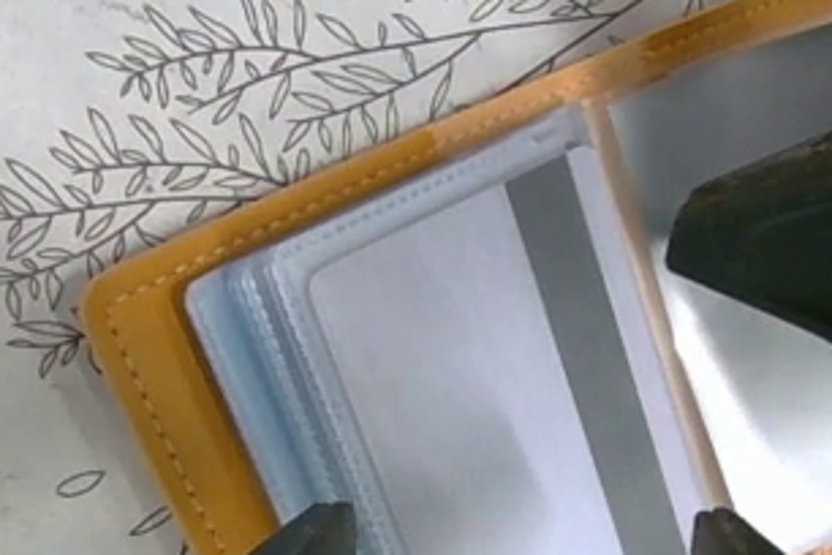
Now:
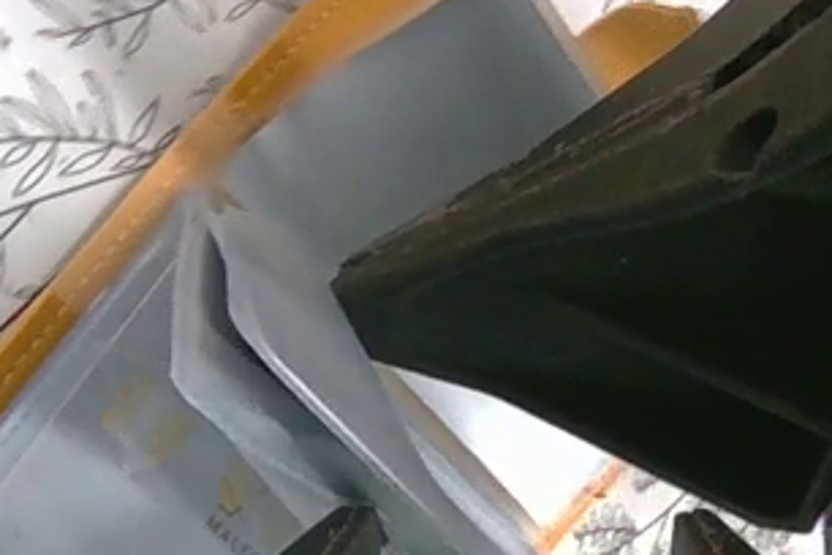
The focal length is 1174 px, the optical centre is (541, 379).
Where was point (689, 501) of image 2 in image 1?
out of view
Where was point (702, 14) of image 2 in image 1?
out of view
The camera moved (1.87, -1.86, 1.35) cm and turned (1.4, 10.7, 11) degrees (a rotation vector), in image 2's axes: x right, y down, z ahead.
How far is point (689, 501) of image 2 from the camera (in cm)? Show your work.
In image 1: out of view, so can't triangulate
Depth by eye ≈ 26.6 cm
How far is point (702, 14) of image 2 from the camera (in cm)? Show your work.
In image 1: out of view, so can't triangulate
Depth by eye ≈ 27.8 cm
